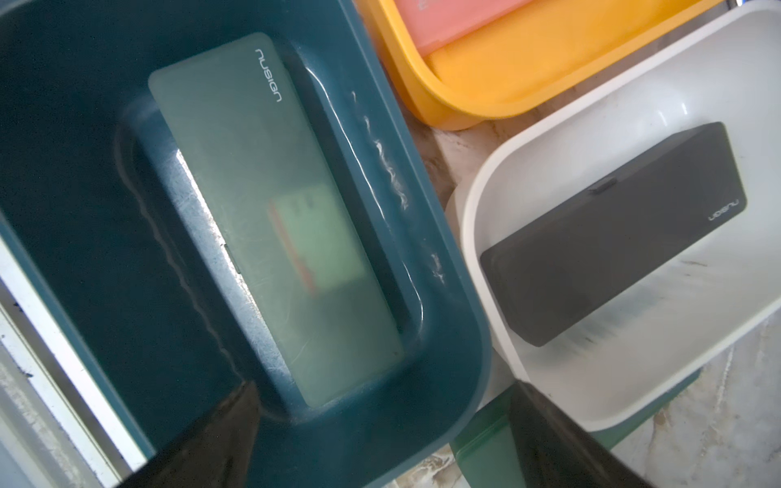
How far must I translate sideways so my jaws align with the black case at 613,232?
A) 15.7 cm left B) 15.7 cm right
B) 15.7 cm right
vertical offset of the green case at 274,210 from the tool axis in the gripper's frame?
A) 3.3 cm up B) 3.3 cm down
A) 3.3 cm up
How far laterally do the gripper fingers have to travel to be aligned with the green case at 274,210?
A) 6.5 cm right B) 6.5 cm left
B) 6.5 cm left
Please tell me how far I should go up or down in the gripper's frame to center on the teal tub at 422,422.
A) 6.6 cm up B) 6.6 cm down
B) 6.6 cm down
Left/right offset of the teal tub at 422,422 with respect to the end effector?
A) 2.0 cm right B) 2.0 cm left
A) 2.0 cm right
